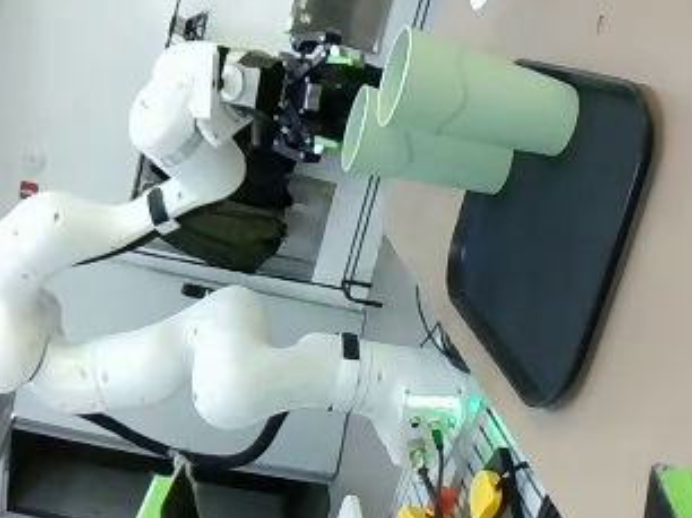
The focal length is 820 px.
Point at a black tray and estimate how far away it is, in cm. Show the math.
Position in the image: (537, 252)
Endpoints: (497, 365), (595, 76)
Size in the image = sqrt((595 - 497)**2 + (365 - 76)**2) = 305 px
Actual size ~ 26.5 cm
Distance from the camera = focal length * actual size / size in the image = 820 * 26.5 / 305 = 71.2 cm
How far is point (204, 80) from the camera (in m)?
0.92
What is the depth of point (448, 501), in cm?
109.5
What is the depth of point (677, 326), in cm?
49.4
